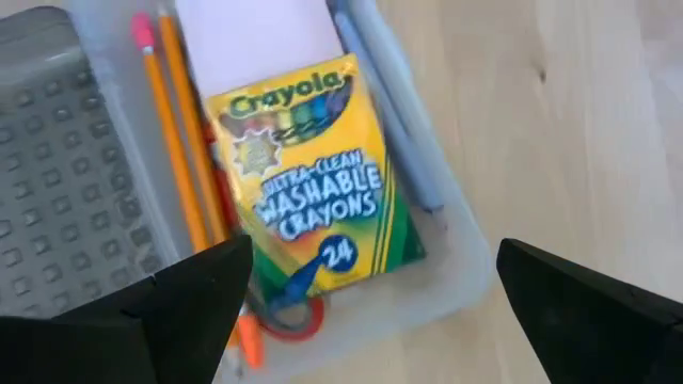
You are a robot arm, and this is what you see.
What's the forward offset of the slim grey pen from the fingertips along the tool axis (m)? 0.076 m.
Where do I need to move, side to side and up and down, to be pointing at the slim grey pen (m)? Right: 0.023 m, then up: 0.012 m.
